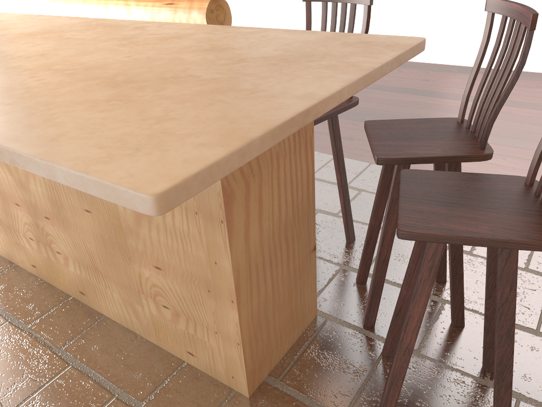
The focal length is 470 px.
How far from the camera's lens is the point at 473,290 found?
230 centimetres

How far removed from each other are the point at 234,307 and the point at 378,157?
735mm

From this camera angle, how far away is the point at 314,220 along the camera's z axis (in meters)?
1.95

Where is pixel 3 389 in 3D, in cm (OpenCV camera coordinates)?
(-112, 78, 196)

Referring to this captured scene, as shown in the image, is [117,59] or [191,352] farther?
[191,352]

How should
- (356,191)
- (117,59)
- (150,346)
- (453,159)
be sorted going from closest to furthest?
(117,59)
(453,159)
(150,346)
(356,191)

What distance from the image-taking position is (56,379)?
1990 millimetres

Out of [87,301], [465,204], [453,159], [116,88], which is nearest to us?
[116,88]

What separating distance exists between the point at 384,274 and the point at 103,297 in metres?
1.31

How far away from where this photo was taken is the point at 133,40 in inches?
70.3

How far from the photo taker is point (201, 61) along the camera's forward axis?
1414 millimetres

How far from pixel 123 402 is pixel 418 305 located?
1221 millimetres

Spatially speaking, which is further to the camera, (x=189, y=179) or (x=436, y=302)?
(x=436, y=302)

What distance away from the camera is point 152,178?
74cm

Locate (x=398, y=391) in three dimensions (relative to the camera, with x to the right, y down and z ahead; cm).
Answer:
(45, 66, 165)

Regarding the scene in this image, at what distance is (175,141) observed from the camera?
2.86ft

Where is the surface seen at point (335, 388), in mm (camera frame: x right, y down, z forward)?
(255, 735, 1864)

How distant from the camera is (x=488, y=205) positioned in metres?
1.37

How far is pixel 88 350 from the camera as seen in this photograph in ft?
6.96

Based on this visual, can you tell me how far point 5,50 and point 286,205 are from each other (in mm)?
1211

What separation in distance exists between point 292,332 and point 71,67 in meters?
1.34

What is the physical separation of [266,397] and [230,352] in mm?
251

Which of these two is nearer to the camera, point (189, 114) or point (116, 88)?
point (189, 114)
